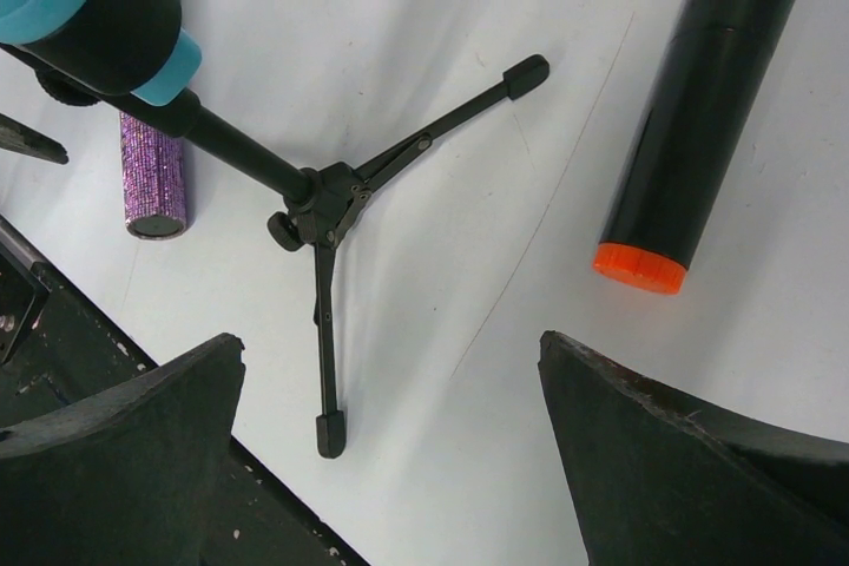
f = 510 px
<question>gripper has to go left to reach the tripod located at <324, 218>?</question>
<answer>Yes.</answer>
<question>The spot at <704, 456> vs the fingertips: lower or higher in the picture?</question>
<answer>Lower.</answer>
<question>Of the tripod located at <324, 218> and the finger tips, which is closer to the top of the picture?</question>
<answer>The tripod located at <324, 218>.</answer>
